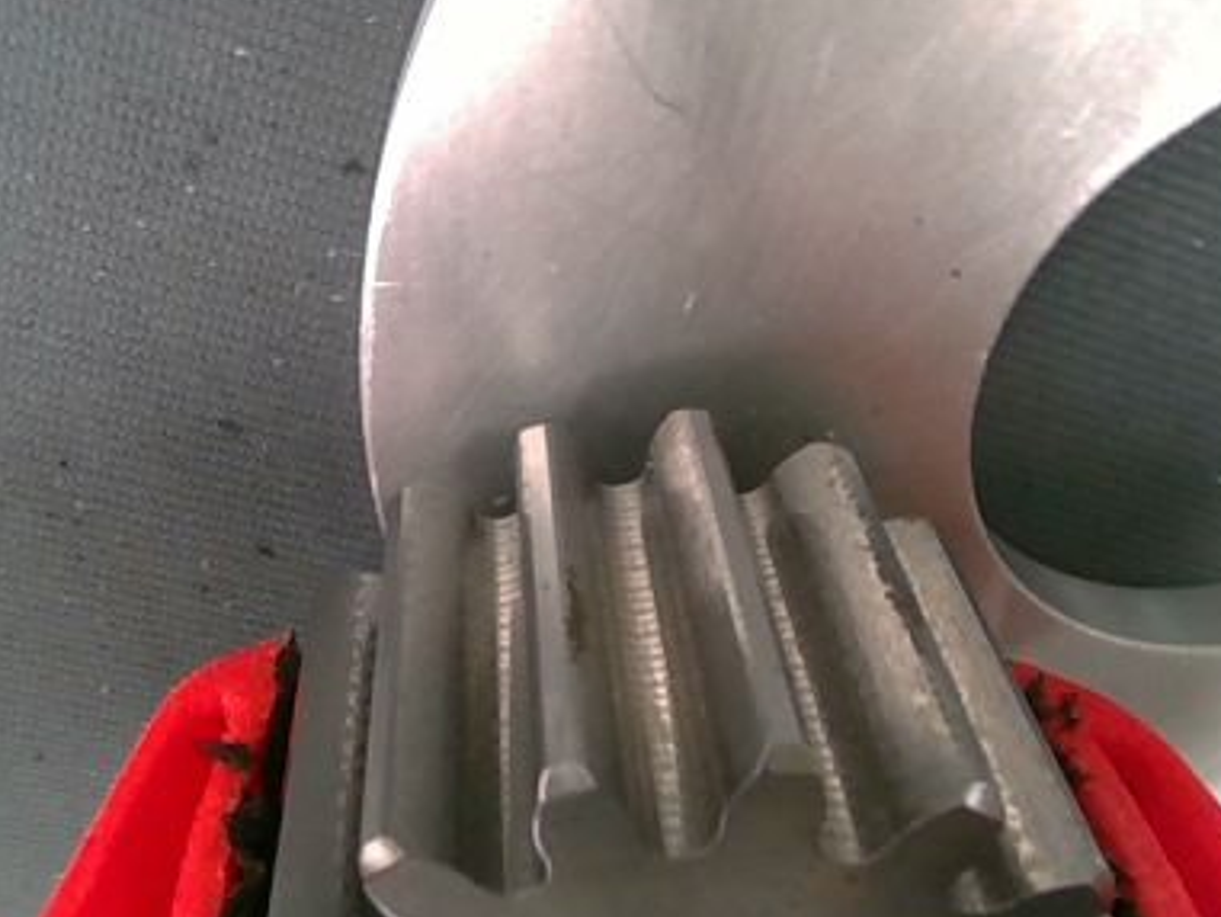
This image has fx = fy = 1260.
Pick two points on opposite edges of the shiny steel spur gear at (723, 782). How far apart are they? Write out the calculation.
True size ≈ 4.4 cm
Endpoints: (290, 786), (1063, 780)
Size in pixels = sqrt((1063 - 290)^2 + (786 - 780)^2) = 773 px
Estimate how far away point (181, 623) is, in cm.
10.7
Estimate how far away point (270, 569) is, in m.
0.104
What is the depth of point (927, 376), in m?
0.093
